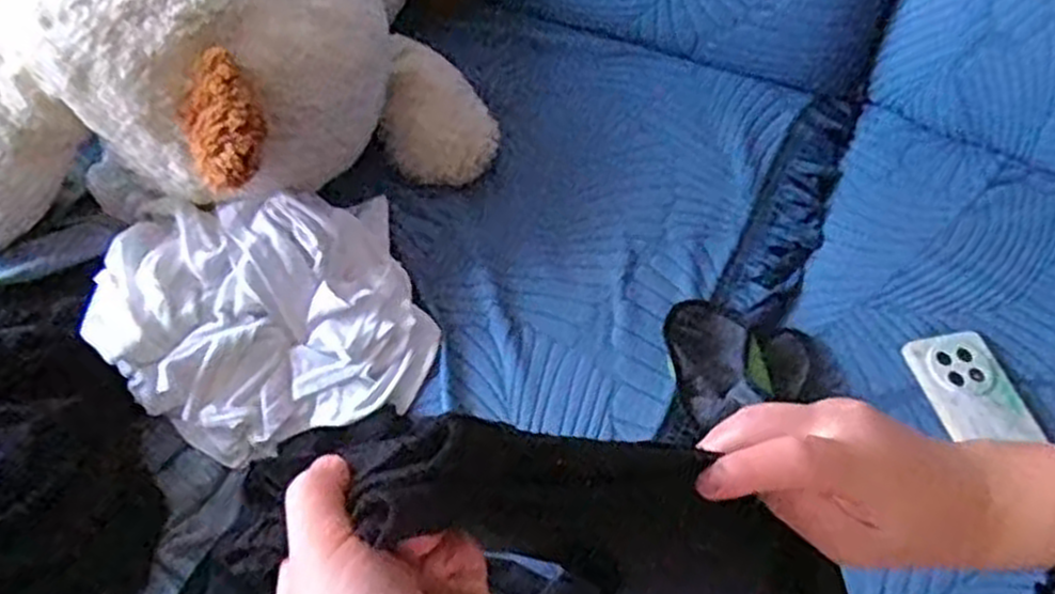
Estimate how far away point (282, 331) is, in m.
0.694
